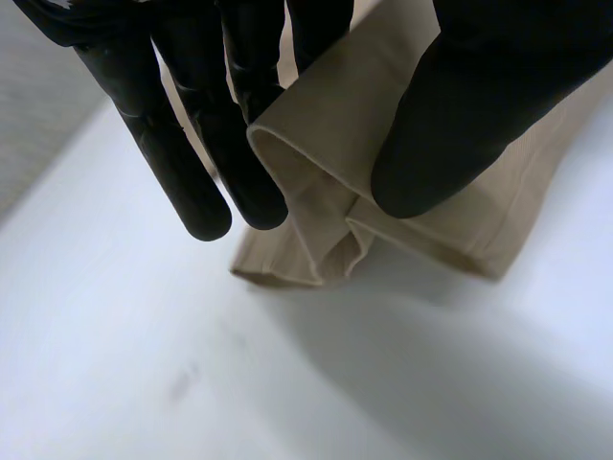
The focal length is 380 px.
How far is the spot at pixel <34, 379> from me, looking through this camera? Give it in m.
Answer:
approx. 0.338 metres
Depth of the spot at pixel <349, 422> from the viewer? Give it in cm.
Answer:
approx. 19.0 centimetres
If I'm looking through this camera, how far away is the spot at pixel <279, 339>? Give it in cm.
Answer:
approx. 23.0 centimetres
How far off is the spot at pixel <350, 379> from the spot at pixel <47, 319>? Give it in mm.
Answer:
approx. 342 millimetres
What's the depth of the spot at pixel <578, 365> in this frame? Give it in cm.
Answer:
approx. 16.2 centimetres
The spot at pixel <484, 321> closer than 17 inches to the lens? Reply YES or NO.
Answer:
YES
